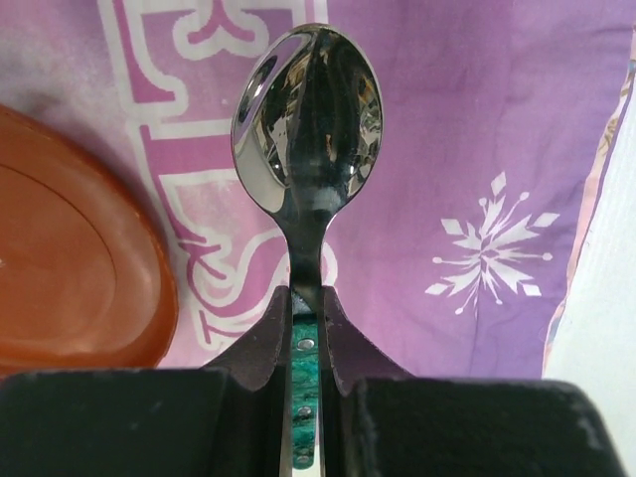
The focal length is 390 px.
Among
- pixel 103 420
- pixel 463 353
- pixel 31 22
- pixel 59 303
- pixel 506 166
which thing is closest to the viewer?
pixel 103 420

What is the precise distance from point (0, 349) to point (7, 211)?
87mm

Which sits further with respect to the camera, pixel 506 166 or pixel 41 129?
pixel 506 166

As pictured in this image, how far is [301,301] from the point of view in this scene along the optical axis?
0.129m

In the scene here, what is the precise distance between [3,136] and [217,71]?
0.272ft

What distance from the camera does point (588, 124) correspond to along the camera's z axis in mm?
162

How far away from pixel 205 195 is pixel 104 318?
0.090 m

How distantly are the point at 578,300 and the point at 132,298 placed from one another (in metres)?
0.235

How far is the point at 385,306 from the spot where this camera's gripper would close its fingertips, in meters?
0.067

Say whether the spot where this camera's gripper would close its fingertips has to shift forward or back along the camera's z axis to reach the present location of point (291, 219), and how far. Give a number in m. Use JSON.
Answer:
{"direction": "back", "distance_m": 0.026}

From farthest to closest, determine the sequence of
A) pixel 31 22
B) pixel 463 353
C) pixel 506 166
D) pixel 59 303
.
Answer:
pixel 463 353 > pixel 59 303 > pixel 506 166 > pixel 31 22

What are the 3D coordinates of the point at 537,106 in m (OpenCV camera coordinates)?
(0.089, -0.055, 0.157)

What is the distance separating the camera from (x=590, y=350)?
0.230 m

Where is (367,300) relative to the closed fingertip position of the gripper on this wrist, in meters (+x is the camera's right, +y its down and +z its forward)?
(0.029, 0.010, 0.051)

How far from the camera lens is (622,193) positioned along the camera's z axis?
182mm

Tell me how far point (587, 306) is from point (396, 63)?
0.567 feet

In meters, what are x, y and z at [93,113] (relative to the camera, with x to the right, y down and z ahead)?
(-0.086, -0.049, 0.147)

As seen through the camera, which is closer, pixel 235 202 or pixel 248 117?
pixel 248 117

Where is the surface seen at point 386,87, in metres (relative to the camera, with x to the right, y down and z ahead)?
(0.026, -0.059, 0.149)

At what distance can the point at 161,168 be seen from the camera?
0.157 m

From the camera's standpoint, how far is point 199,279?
0.188 m

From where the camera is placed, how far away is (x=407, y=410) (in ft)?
0.105

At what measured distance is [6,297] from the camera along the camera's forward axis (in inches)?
7.40

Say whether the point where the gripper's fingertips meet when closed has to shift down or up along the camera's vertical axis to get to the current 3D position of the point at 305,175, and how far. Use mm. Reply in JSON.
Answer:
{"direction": "up", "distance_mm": 40}

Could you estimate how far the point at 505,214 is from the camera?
179mm

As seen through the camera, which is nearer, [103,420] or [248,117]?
[103,420]

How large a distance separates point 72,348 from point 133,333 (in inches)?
1.47
